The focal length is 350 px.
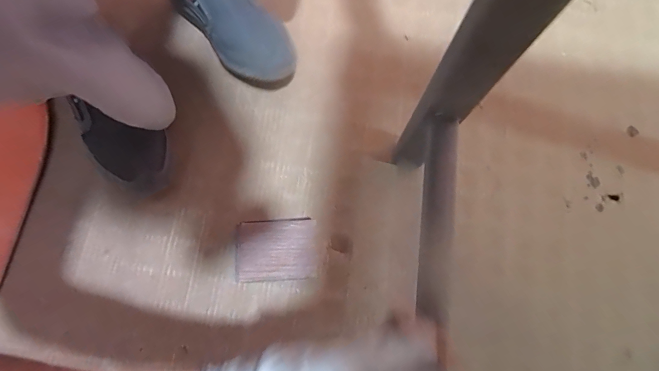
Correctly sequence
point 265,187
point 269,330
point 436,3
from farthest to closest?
point 436,3 → point 265,187 → point 269,330

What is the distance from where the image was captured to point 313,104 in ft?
1.681

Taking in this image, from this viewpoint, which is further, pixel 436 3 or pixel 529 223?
pixel 436 3

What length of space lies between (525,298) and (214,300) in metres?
0.398

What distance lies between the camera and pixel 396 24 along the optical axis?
550mm

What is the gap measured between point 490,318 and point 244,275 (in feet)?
1.034

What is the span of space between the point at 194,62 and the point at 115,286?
0.331 meters

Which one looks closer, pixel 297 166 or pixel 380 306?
pixel 380 306

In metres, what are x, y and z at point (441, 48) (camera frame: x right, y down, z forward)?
(0.168, -0.205, 0.529)

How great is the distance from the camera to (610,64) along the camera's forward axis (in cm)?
53.6

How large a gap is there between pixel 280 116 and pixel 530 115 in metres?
0.359

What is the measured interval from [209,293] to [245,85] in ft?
0.963

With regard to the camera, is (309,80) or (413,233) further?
(309,80)

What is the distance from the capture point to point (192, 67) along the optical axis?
531 millimetres

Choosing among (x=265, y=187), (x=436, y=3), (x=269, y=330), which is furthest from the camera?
(x=436, y=3)

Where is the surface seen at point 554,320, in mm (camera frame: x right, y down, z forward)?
(284, 170, 446)

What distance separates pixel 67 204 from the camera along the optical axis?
0.471 metres

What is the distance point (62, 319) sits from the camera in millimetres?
437

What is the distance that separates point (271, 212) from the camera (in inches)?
18.70

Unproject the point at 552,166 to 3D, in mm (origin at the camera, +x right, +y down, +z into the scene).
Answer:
(311, -27, 492)

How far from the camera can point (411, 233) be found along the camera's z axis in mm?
468

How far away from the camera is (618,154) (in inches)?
19.57
